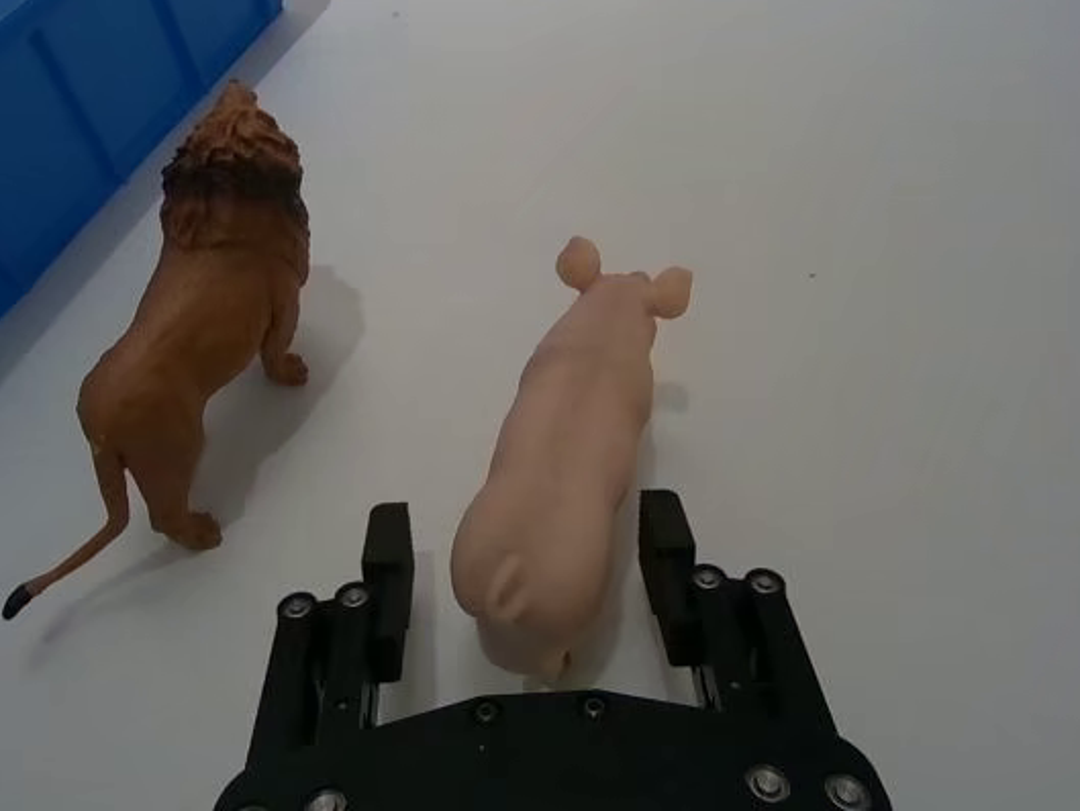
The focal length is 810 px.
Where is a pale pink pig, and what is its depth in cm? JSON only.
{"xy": [570, 423], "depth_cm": 16.7}
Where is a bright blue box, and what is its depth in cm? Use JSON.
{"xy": [37, 58], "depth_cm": 21.0}
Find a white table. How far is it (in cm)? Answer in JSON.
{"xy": [874, 139], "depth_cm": 27.1}
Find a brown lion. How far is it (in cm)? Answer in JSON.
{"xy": [213, 321], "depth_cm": 17.2}
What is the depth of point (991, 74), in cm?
28.9
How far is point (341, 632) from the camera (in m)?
0.140
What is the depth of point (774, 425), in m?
0.207
